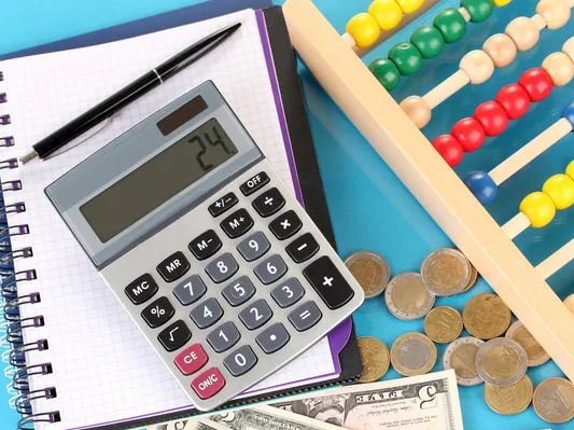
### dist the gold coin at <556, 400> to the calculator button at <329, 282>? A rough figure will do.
Approximately 0.15 metres.

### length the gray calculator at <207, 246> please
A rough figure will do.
0.13 metres end to end.

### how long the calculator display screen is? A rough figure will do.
around 0.08 metres

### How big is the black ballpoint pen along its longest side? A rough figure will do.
That's around 0.13 metres.

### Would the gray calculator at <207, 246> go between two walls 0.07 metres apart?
nope

